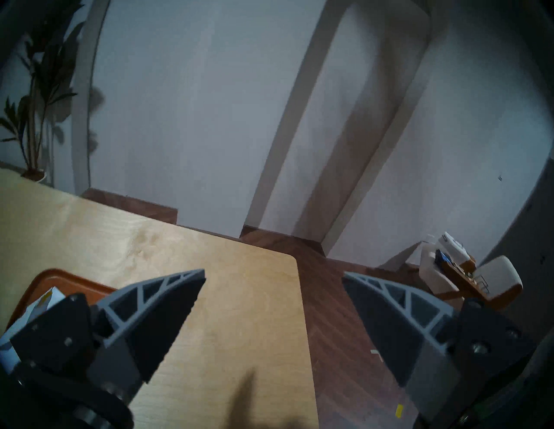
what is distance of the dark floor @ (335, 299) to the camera ~1.49 metres
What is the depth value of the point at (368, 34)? ~1.14 metres
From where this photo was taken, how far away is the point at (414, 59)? ~1.22 metres
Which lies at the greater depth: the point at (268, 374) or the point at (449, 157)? the point at (449, 157)
